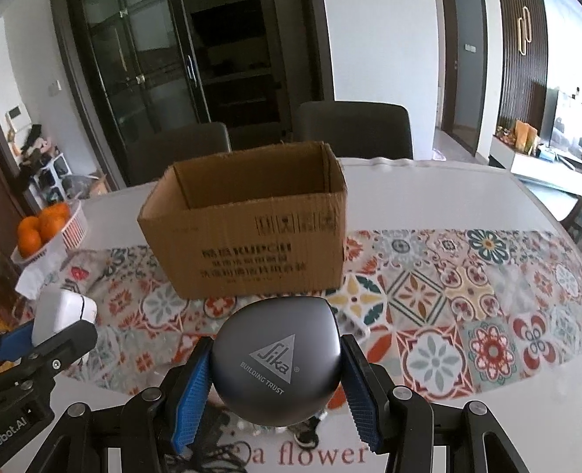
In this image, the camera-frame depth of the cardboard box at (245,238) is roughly 282 millimetres.
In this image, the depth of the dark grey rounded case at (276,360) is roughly 91 millimetres.
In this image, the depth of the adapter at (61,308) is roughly 104 millimetres.
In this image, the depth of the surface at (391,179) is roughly 575 millimetres.
